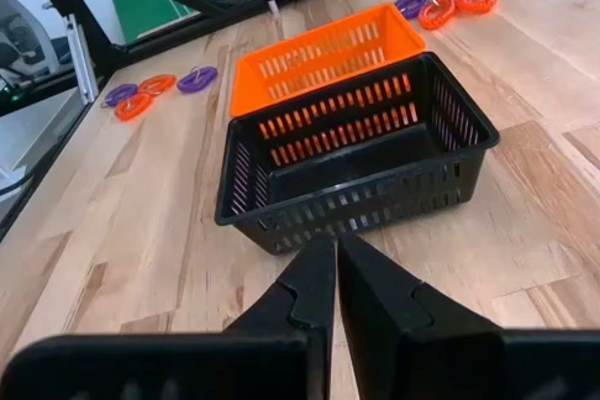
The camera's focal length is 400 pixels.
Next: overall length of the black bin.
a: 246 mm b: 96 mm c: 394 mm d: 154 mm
d
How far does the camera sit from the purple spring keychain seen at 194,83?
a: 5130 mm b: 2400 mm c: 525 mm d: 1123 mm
c
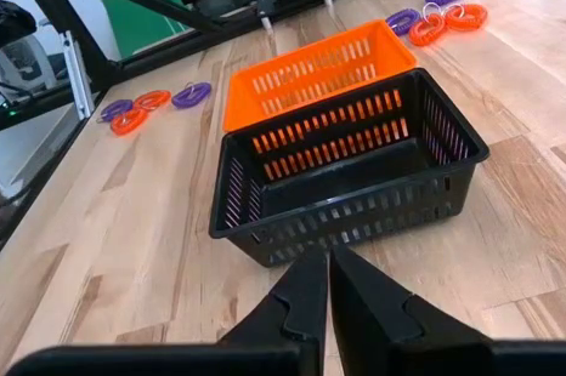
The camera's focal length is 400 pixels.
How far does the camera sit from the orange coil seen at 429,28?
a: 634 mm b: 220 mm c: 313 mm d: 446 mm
d
